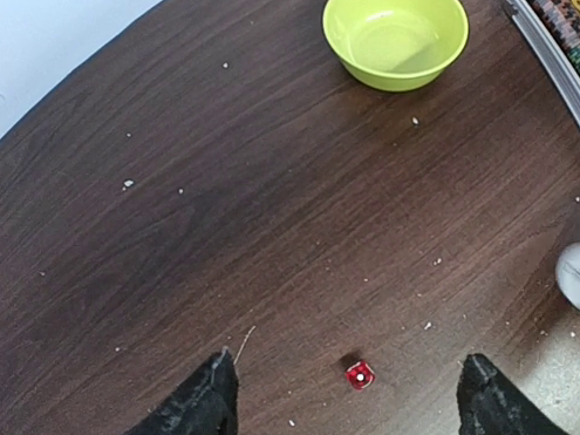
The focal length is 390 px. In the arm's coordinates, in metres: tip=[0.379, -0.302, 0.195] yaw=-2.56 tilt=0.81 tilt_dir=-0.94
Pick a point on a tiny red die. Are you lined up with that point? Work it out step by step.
Tiny red die: at (360, 374)
Going straight down, the gripper lands at: (359, 344)
Gap right in the picture ≈ 0.001 m
Gap up in the picture ≈ -0.022 m
Picture right, in the arm's axes = (cos(yaw), sin(yaw)) = (cos(-2.56), sin(-2.56)) = (-0.836, -0.549)
Picture up, in the arm's axes = (-sin(yaw), cos(yaw)) = (0.549, -0.836)
Move = gap right × picture right + gap up × picture up = 0.001 × (-0.836, -0.549) + (-0.022) × (0.549, -0.836) = (-0.013, 0.018) m
Goal = tip + move = (0.379, -0.302) + (-0.013, 0.018) = (0.366, -0.284) m
Distance to move = √((-0.013)² + 0.018²) = 0.022 m
Lined up (within 0.02 m)? 0.022 ≥ 0.02, so no
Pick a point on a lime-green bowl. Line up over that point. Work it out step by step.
Lime-green bowl: at (394, 25)
Going straight down, the gripper lands at: (359, 344)
Gap right in the picture ≈ 0.033 m
Gap up in the picture ≈ 0.262 m
Picture right, in the arm's axes = (cos(yaw), sin(yaw)) = (cos(-2.56), sin(-2.56)) = (-0.836, -0.549)
Picture up, in the arm's axes = (-sin(yaw), cos(yaw)) = (0.549, -0.836)
Move = gap right × picture right + gap up × picture up = 0.033 × (-0.836, -0.549) + 0.262 × (0.549, -0.836) = (0.116, -0.237) m
Goal = tip + move = (0.379, -0.302) + (0.116, -0.237) = (0.495, -0.539) m
Distance to move = √(0.116² + (-0.237)²) = 0.264 m
Lined up already (within 0.02 m)? 0.264 ≥ 0.02, so no
